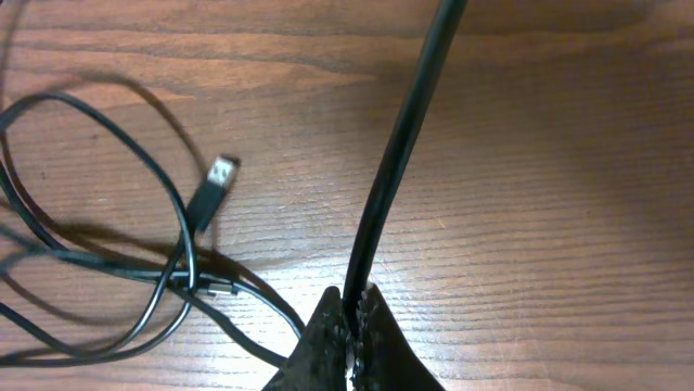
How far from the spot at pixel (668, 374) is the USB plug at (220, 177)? approx. 0.261 m
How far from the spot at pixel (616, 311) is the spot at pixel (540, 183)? approx. 0.079 m
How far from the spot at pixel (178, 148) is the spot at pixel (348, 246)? approx. 0.109 m
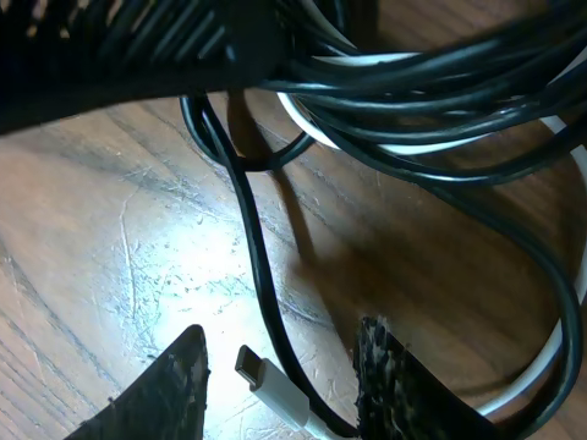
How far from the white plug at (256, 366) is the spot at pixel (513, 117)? approx. 0.081 m
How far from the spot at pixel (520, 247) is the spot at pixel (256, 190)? approx. 0.077 m
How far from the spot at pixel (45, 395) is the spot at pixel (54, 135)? approx. 0.098 m
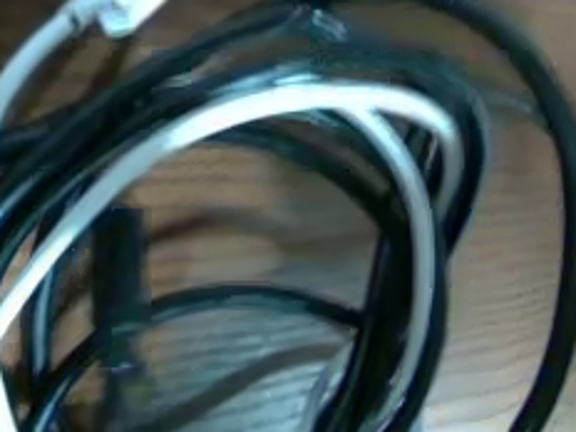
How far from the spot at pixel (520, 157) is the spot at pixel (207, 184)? approx. 0.135 m
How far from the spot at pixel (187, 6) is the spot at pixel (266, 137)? approx. 0.029 m
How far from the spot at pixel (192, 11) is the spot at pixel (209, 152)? approx. 0.028 m
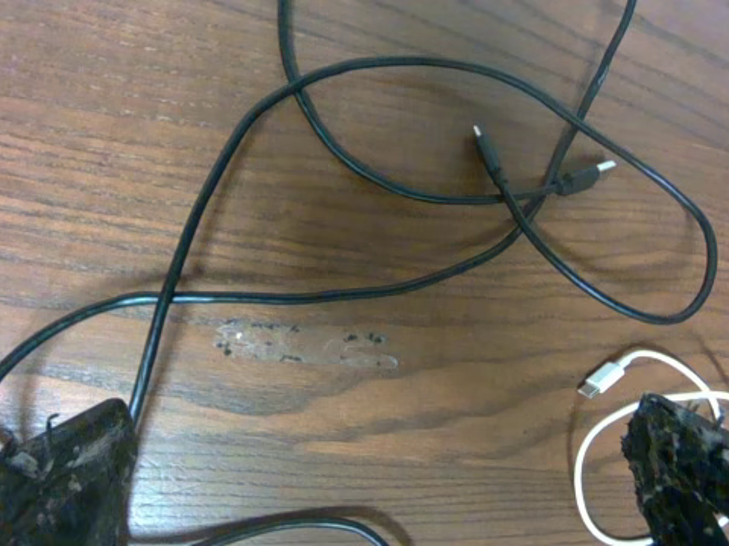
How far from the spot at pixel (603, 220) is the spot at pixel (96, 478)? approx. 0.260 m
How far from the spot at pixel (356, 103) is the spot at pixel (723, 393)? approx. 0.246 m
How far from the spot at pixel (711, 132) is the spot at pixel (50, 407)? approx. 0.372 m
